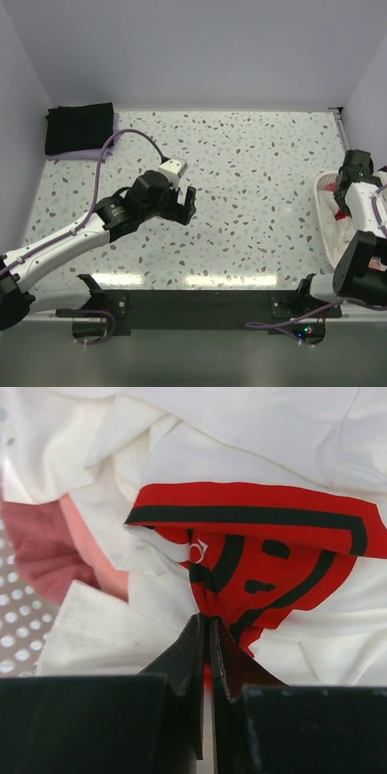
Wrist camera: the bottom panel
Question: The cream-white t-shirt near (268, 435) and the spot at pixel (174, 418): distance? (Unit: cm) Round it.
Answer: Somewhere around 4 centimetres.

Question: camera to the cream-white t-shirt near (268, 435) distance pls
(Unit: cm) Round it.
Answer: It's 13 centimetres away.

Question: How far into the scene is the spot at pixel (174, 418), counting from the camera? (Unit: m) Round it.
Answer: It's 0.14 metres away.

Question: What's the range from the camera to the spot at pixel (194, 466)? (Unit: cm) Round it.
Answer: Somewhere near 14 centimetres.

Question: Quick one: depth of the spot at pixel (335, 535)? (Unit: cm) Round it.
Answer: Around 13 centimetres.

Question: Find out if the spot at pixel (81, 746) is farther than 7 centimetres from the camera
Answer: No.

